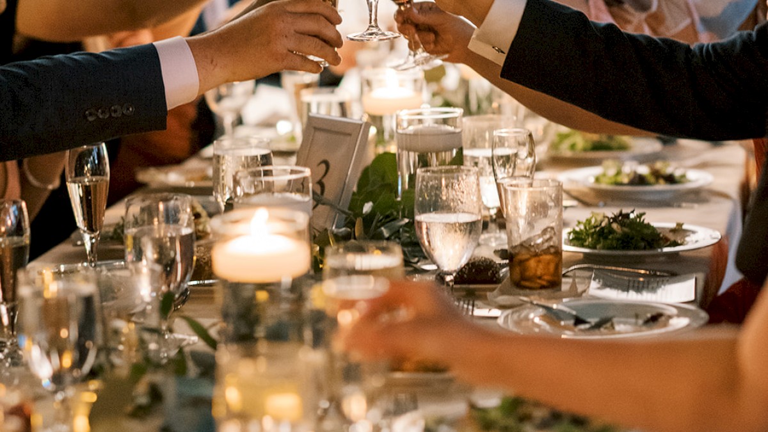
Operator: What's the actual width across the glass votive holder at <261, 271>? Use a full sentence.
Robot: The true width of the glass votive holder at <261, 271> is 9 centimeters.
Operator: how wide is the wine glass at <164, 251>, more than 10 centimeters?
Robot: No
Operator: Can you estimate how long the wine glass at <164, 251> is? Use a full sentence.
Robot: The estimate for the length of the wine glass at <164, 251> is 18 centimeters.
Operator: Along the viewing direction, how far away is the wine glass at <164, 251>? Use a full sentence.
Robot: The camera is separated from the wine glass at <164, 251> by 161 centimeters.
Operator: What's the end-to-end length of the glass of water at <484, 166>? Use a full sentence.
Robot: The span of the glass of water at <484, 166> along its longest direction is 21 centimeters.
